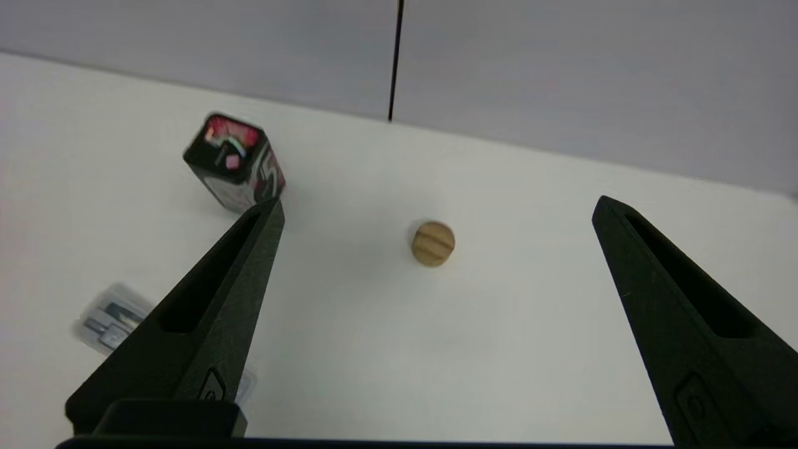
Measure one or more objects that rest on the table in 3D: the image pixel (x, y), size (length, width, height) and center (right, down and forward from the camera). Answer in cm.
black box: [235, 159]; [4.6, 4.5, 8.1]; [-11.5, -3.3, 30.1] cm
round wooden block: [433, 242]; [3.2, 3.0, 2.3]; [2.6, 1.8, 32.4] cm

